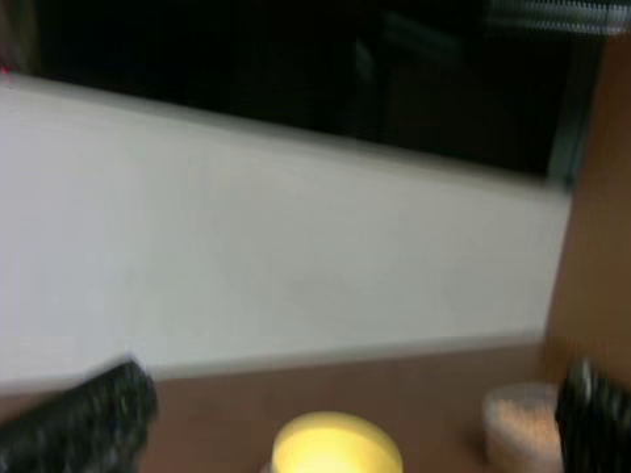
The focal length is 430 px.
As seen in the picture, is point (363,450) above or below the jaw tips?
Point (363,450) appears below the jaw tips in the picture.
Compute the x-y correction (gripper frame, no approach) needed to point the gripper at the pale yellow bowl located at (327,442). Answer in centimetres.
In the gripper's frame, pointing the fingers straight at the pale yellow bowl located at (327,442) calls for a shift of 3.2 cm to the left and 30.5 cm down.
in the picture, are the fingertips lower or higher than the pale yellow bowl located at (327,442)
In the picture, the fingertips appear higher than the pale yellow bowl located at (327,442).
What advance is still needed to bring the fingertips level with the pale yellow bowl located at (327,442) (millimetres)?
For the fingertips to be even with the pale yellow bowl located at (327,442), the arm must advance 226 mm.
